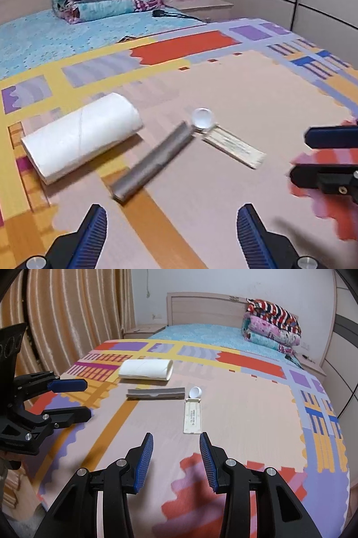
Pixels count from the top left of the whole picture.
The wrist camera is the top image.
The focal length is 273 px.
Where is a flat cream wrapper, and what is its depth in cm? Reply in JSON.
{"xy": [233, 143], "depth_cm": 24.9}
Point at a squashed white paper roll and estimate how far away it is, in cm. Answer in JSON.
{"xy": [82, 137], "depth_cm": 20.7}
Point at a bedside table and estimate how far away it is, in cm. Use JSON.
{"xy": [200, 7], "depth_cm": 180.7}
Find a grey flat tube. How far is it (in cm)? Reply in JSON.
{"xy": [151, 162], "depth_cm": 21.5}
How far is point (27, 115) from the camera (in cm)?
26.8
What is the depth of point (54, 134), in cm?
20.4
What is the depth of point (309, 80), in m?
0.35
